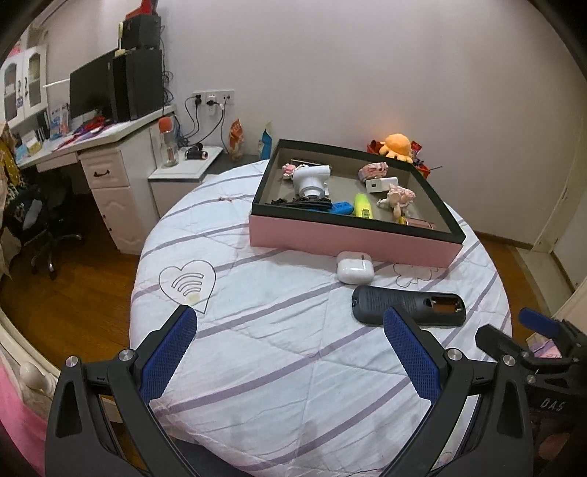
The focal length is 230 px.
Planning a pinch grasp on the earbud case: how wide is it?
4.2 centimetres
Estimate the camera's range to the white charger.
35.4 centimetres
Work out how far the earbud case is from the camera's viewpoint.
23.8 centimetres
